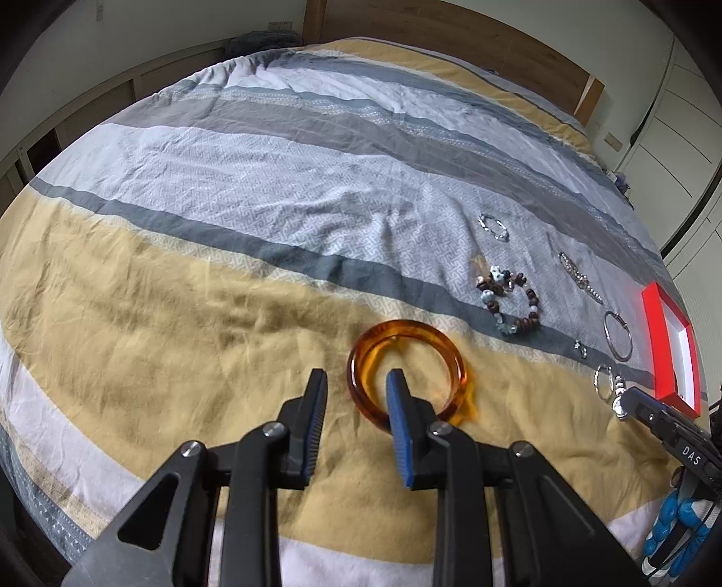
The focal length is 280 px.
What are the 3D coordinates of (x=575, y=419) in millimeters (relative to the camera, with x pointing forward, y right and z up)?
(162, 181, -96)

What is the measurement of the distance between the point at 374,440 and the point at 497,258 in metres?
0.204

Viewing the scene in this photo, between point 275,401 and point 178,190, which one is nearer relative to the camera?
point 275,401

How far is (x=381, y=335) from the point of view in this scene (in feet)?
0.584

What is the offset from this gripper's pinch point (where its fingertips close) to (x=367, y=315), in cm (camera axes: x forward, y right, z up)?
(5.7, 0.7, 2.7)

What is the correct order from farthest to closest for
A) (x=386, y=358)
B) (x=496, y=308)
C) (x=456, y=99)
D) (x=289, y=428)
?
(x=456, y=99) → (x=496, y=308) → (x=386, y=358) → (x=289, y=428)

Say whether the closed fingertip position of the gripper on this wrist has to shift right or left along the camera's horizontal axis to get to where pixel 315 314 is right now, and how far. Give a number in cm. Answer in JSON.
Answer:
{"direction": "left", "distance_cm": 2.7}

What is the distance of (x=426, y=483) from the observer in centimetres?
6.4

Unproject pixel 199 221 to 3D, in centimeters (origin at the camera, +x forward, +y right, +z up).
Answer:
(20.6, -13.7, 7.1)

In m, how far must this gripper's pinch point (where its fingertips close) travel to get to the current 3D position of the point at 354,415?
0.034

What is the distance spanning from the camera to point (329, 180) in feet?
0.862

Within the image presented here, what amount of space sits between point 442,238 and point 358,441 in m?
0.185

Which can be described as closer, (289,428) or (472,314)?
(289,428)

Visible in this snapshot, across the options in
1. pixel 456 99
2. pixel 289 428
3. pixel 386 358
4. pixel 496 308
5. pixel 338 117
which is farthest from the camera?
pixel 456 99

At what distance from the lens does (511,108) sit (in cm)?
86.7

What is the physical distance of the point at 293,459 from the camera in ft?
0.225

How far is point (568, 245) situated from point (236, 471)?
1.376 feet

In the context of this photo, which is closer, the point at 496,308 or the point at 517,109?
the point at 496,308

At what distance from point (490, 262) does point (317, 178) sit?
191mm

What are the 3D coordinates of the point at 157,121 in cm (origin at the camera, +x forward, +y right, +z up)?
(31.5, -35.8, 32.7)

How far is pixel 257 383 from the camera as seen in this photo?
0.496 ft

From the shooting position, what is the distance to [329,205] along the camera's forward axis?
0.238 meters

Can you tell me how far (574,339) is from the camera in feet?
0.686

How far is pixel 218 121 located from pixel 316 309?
1.232 feet

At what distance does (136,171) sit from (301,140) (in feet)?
0.726

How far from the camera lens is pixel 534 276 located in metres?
0.241

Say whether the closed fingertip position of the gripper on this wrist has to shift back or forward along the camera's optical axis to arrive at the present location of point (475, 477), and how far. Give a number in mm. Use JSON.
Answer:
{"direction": "back", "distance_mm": 75}
